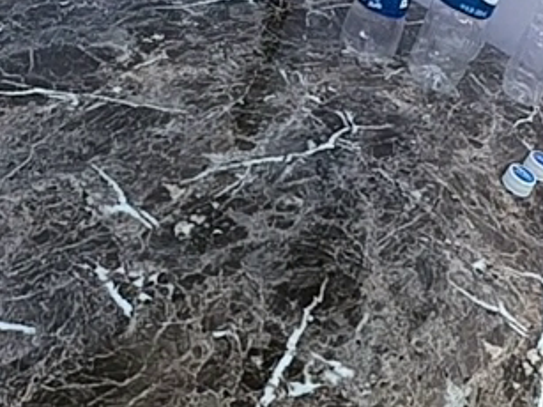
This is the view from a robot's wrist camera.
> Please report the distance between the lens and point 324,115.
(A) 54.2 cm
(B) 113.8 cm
(A) 54.2 cm
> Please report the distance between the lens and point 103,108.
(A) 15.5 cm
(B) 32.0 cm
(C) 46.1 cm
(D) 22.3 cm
(C) 46.1 cm
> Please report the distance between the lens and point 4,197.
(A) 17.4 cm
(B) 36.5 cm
(B) 36.5 cm
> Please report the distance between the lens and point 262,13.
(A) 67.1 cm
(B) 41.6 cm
(A) 67.1 cm
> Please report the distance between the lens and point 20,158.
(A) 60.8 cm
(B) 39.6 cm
(B) 39.6 cm
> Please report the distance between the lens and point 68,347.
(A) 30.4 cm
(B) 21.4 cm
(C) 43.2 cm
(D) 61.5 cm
(A) 30.4 cm
